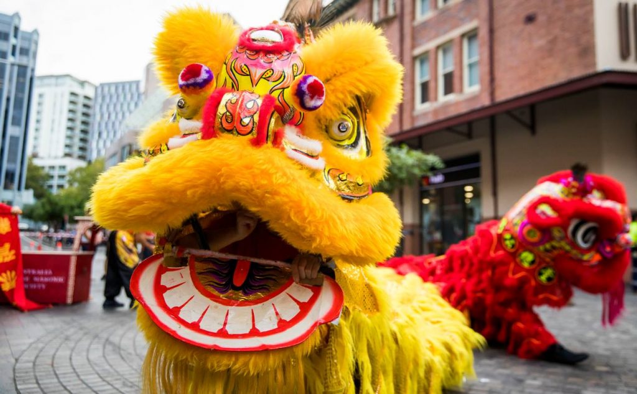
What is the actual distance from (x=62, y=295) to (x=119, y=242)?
1.18 metres

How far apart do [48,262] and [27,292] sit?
486 mm

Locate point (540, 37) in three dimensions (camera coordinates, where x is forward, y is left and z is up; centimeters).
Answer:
(986, -510, 366)

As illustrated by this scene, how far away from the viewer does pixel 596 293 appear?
3.63 m

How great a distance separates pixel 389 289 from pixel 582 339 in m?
3.49

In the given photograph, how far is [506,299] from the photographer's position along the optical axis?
3.85 metres

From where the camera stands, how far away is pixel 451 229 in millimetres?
12398

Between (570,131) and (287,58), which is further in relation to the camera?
(570,131)

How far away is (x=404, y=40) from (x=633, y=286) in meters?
9.01

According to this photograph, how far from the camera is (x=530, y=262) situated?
3732 millimetres

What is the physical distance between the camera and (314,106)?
1.46m

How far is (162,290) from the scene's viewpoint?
146 centimetres

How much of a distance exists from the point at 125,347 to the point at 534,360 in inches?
144

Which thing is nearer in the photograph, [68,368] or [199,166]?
[199,166]

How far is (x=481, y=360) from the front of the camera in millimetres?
3787

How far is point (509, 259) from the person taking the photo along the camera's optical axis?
381cm

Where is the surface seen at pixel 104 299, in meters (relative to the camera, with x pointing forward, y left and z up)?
(6.82, 3.40, -1.62)

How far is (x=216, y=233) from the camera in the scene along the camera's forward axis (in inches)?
64.3

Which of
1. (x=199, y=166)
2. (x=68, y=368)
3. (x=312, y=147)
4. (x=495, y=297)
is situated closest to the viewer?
(x=199, y=166)

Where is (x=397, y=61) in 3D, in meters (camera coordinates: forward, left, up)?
(1.88, -0.35, 0.59)

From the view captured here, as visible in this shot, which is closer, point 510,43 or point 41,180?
point 510,43

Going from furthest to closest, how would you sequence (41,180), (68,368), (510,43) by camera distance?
(41,180) → (510,43) → (68,368)

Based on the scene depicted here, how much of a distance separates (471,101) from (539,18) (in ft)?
7.91
